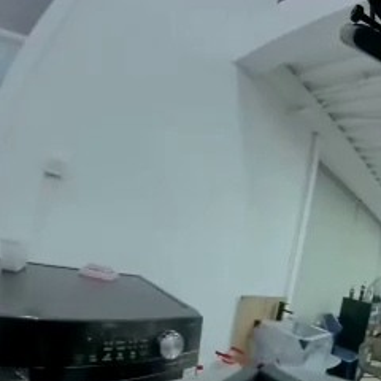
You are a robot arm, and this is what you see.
### The spot at (x=275, y=59) and the washer located at (x=48, y=340): which of them is farther from the lens?
spot at (x=275, y=59)

### Has the spot at (x=167, y=129) got more than 0.7 meters of space between it and the camera? True or false?
True.

### Identify whichever of the spot at (x=362, y=185) and the spot at (x=338, y=65) lies farther from the camera.
spot at (x=362, y=185)

### At what distance from the camera does the spot at (x=343, y=48) appear in m? Digits only.
1.42

